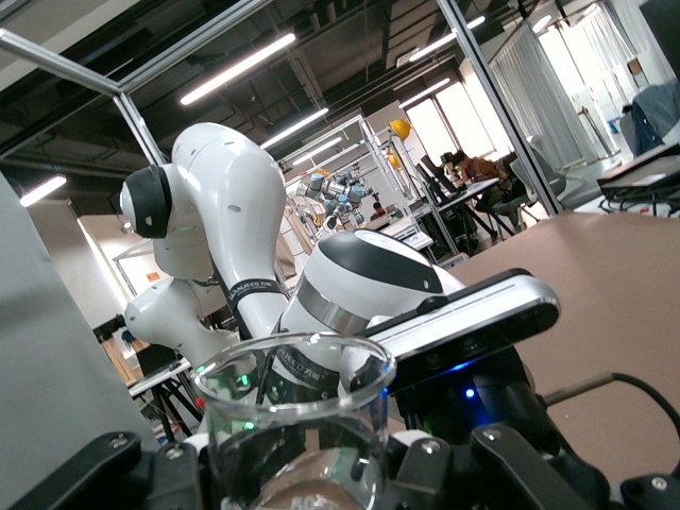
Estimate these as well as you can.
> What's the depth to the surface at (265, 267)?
46.6 cm.
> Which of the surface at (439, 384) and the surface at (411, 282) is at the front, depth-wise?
The surface at (439, 384).
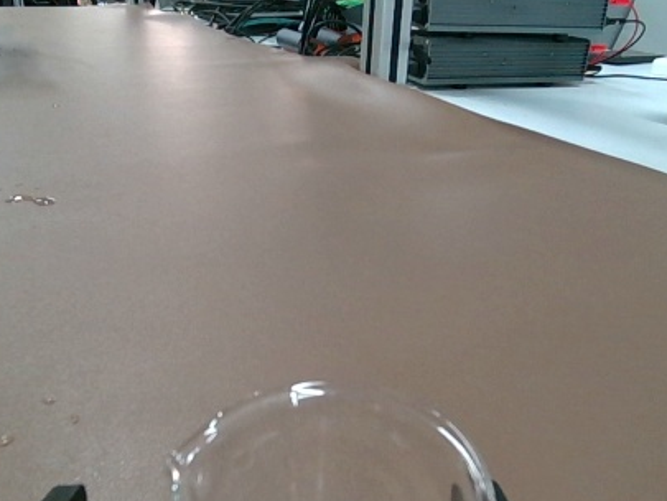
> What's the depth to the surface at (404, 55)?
70.0 cm.
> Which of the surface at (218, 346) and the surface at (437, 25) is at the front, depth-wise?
The surface at (218, 346).
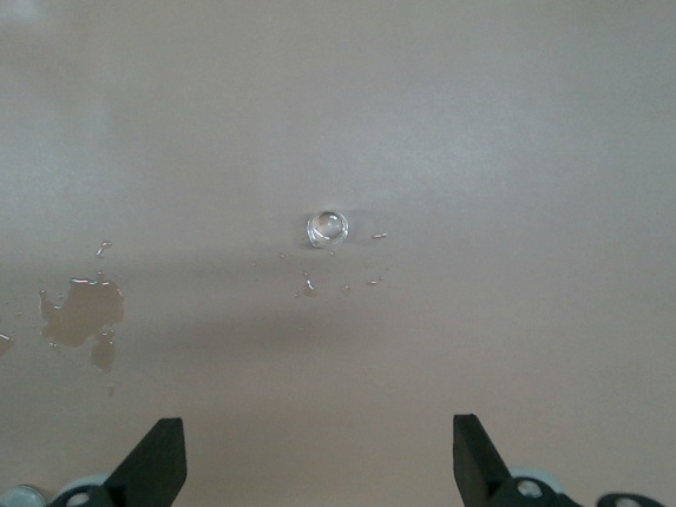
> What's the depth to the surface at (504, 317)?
64.1 cm.
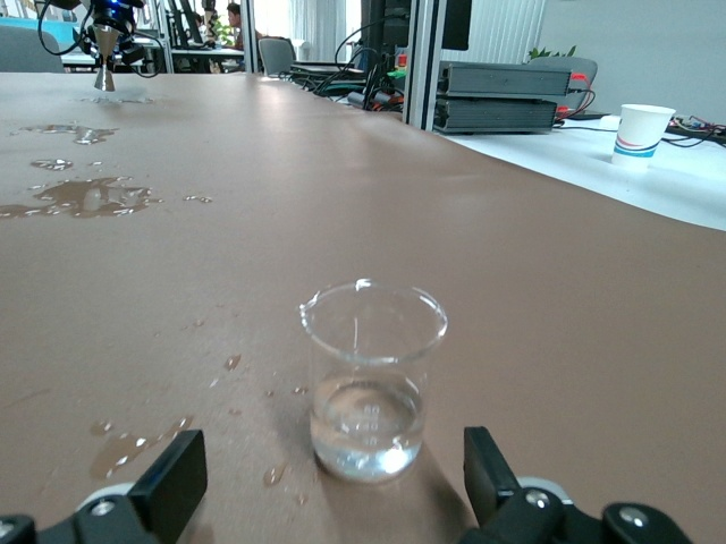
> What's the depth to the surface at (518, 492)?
10.7 cm.
